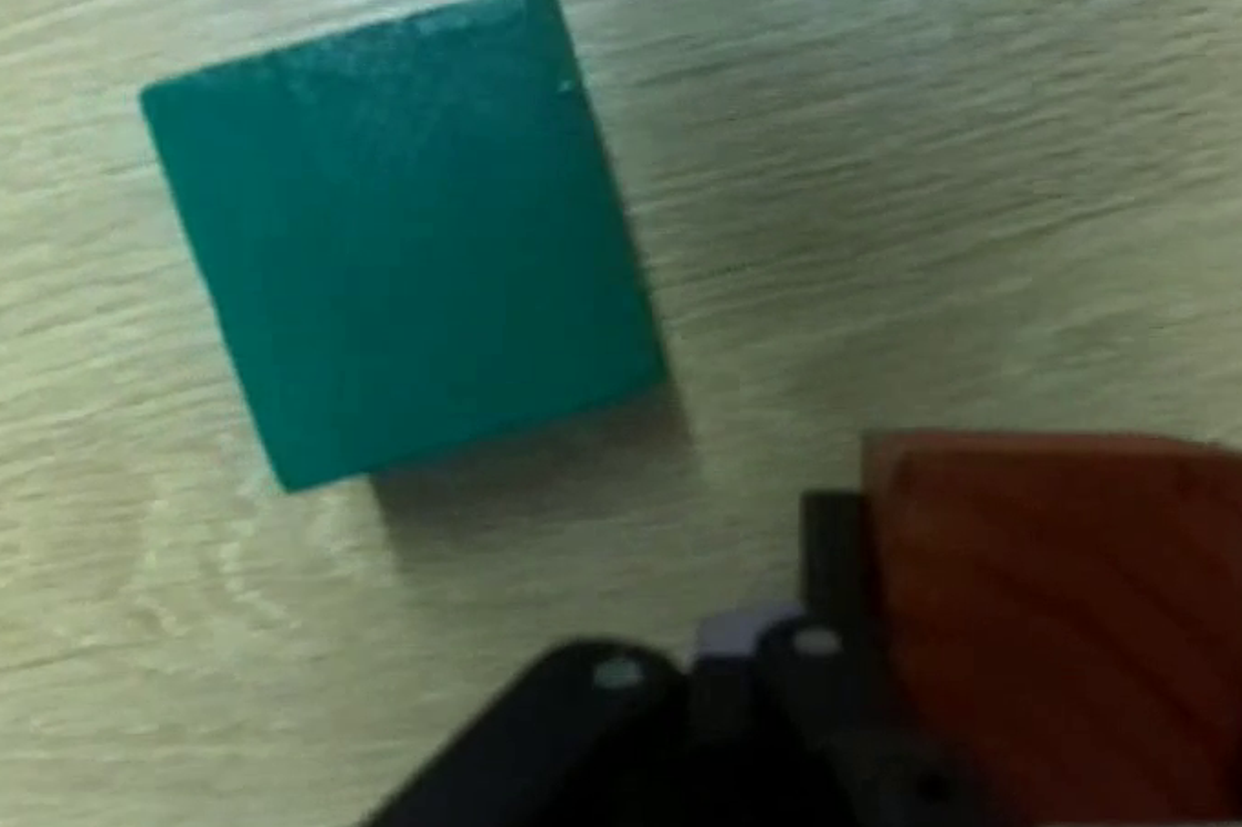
* **the green block seen at [411, 238] breadth:** 49 mm
* **the orange block seen at [1071, 639] depth (from camera):** 138 mm
